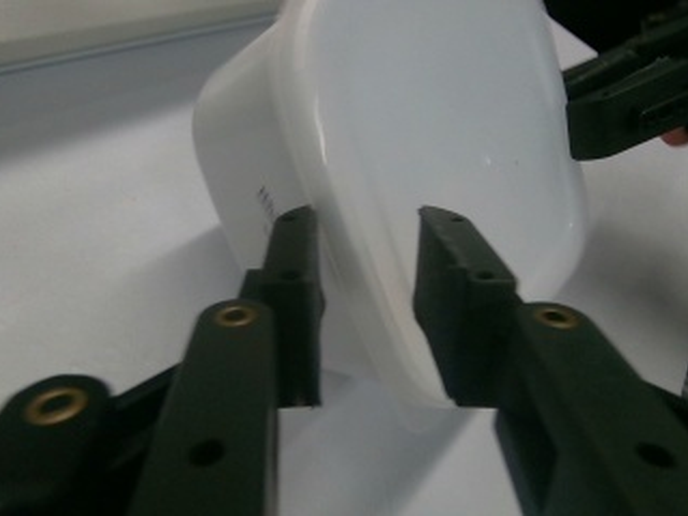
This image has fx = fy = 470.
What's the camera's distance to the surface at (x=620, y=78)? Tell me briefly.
The camera is 17.9 centimeters from the surface at (x=620, y=78).
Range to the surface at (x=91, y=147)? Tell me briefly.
Its depth is about 18.4 centimeters.
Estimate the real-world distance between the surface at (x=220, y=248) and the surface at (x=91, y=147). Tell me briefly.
Somewhere around 6.7 centimeters.
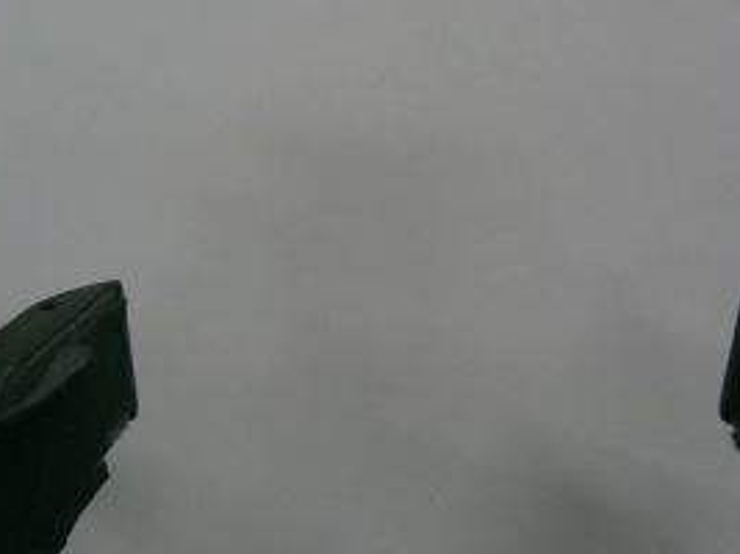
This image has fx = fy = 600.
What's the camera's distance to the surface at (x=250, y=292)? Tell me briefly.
The camera is 14.8 centimeters from the surface at (x=250, y=292).
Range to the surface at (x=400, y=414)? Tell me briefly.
Its depth is about 13.6 centimeters.
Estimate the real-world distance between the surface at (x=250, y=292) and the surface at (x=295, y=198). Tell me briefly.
Somewhere around 3.0 centimeters.
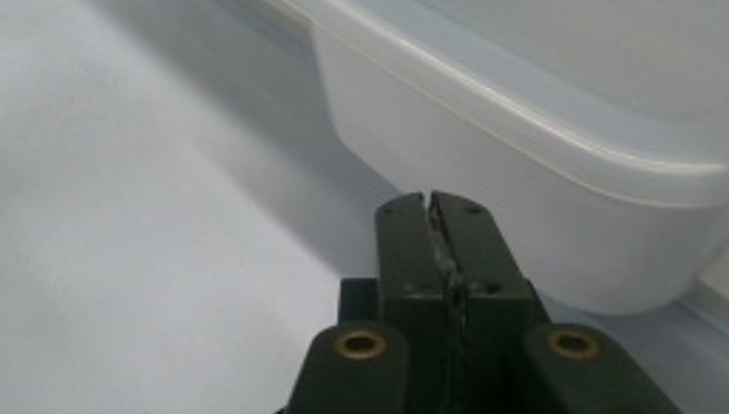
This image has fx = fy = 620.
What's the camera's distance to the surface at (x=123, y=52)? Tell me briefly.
The camera is 25.9 centimeters from the surface at (x=123, y=52).
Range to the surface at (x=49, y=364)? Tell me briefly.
Its depth is about 17.7 centimeters.
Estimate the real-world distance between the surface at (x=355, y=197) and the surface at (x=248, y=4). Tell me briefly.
Somewhere around 10.5 centimeters.
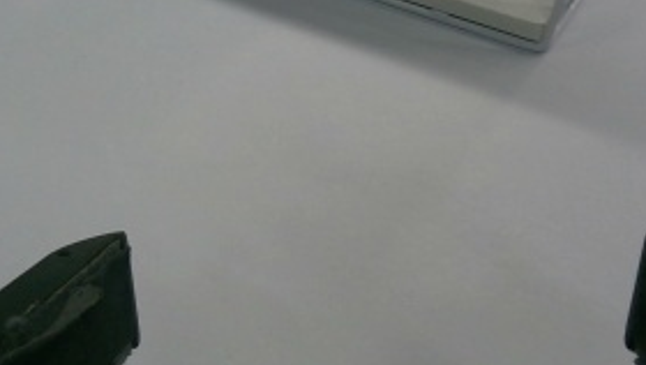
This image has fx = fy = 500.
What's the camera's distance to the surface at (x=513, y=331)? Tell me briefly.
The camera is 16.7 centimeters from the surface at (x=513, y=331).
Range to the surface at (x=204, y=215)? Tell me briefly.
Its depth is about 20.6 centimeters.
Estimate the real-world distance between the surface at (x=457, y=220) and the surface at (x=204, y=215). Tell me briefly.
Somewhere around 10.3 centimeters.
